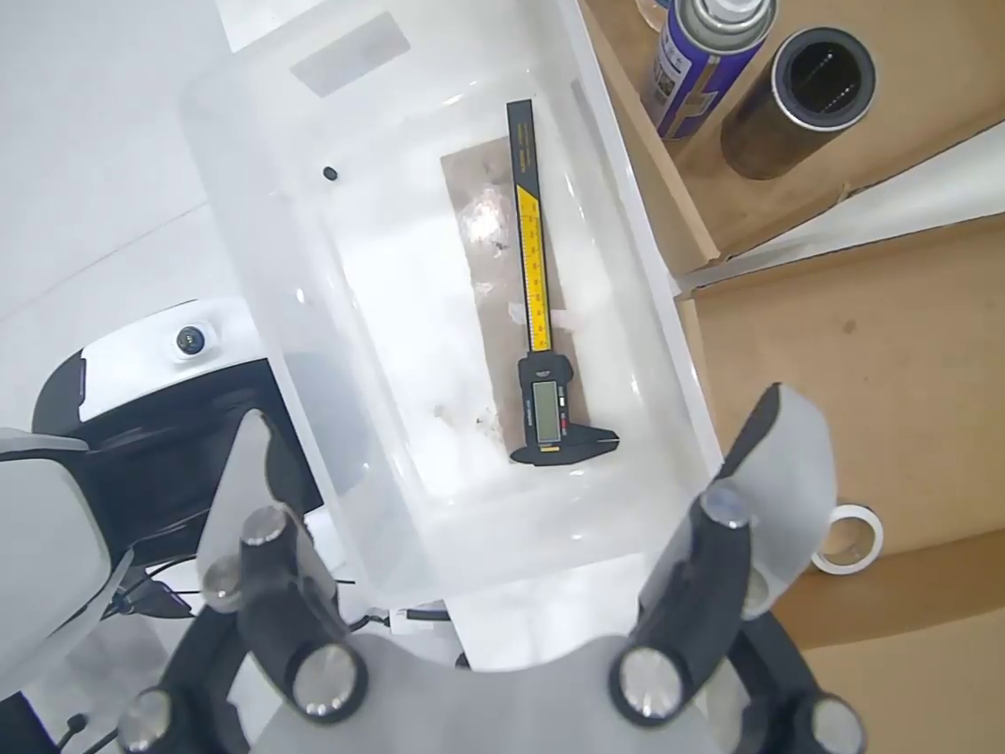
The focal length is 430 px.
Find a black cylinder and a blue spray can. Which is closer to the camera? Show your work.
Black cylinder: at (817, 87), depth ~ 20.3 cm
Blue spray can: at (722, 12), depth ~ 15.9 cm
Compare the depths: 15.9 < 20.3
Answer: blue spray can
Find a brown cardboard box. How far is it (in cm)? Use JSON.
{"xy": [913, 15], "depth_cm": 22.7}
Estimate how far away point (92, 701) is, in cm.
138.0
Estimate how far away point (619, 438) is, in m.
0.287
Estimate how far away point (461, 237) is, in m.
0.288
